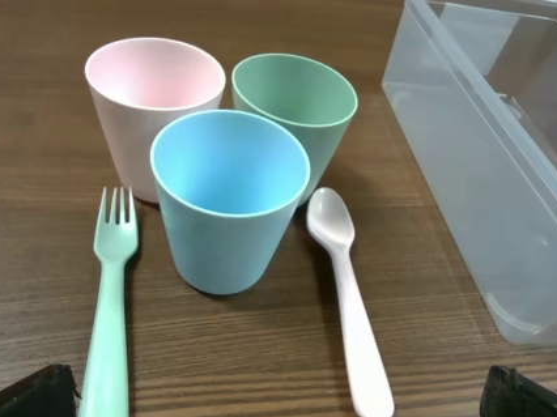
Q: gripper to the pink cup at pixel <156, 79>: go left or go right?
A: Left.
Q: What is the depth gap between the gripper fingertips and the pink cup at pixel <156, 79>, along the approach direction only? Write numbers in words.
A: Nine inches.
Q: Under 9 inches from my fingertips to the teal fork at pixel <103, 409>?
A: Yes.
Q: Does the robot need to move its hand up or down, as its camera sees things, to point at the pink cup at pixel <156, 79>?
A: Up.
